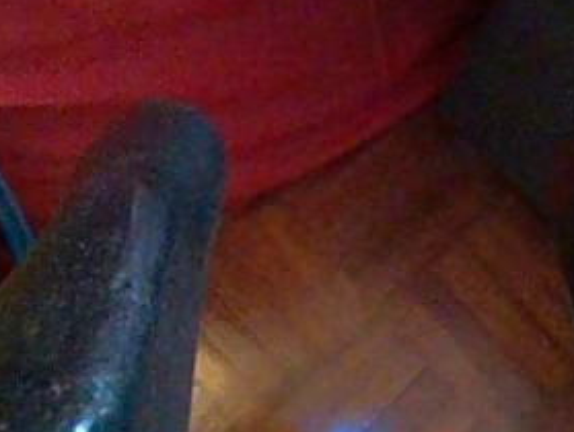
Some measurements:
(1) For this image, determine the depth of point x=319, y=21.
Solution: About 44.8cm from the camera.
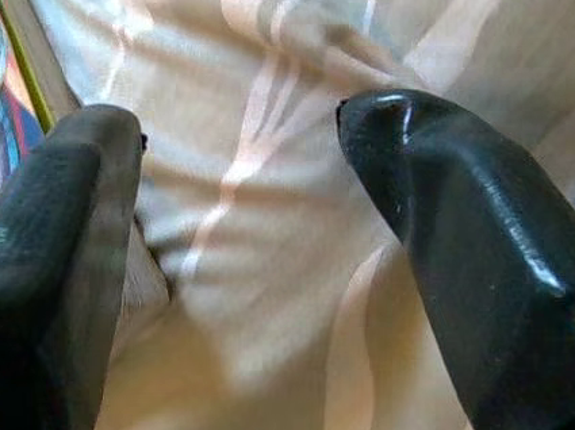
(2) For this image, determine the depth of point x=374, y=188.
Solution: About 9.8cm from the camera.
